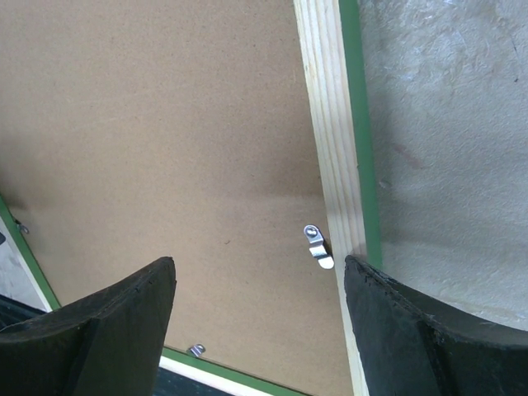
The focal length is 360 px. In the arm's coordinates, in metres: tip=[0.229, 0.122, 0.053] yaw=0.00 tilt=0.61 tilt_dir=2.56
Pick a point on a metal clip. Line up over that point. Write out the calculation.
Metal clip: at (318, 243)
Spot straight below the gripper: (292, 222)
Error right in the picture ≈ 0.014 m
Error up in the picture ≈ -0.008 m
Picture right, in the arm's axes = (cos(yaw), sin(yaw)) = (cos(0.00), sin(0.00)) = (1.000, 0.000)
Picture up, in the arm's axes = (-sin(yaw), cos(yaw)) = (0.000, 1.000)
Move = error right * picture right + error up * picture up = 0.014 * (1.000, 0.000) + (-0.008) * (0.000, 1.000) = (0.014, -0.008) m
New position = tip + move = (0.229, 0.122) + (0.014, -0.008) = (0.243, 0.114) m
Length of the move = sqrt(0.014^2 + (-0.008)^2) = 0.016 m
Already lined up (within 0.02 m)? 0.016 < 0.02, so yes
